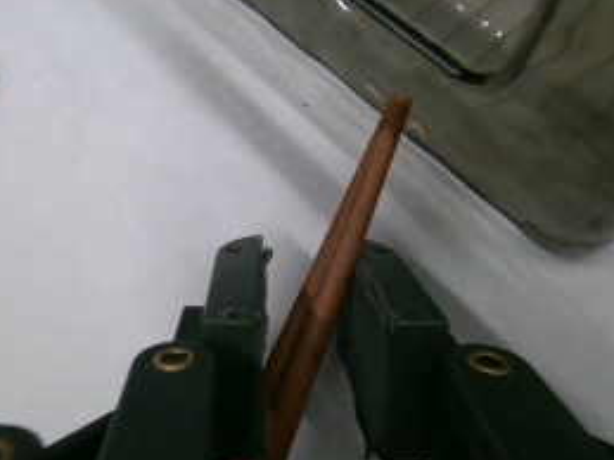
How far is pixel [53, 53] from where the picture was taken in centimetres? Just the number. 14.3
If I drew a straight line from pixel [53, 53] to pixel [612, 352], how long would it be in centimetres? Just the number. 15.8
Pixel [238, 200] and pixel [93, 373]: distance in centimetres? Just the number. 5.2
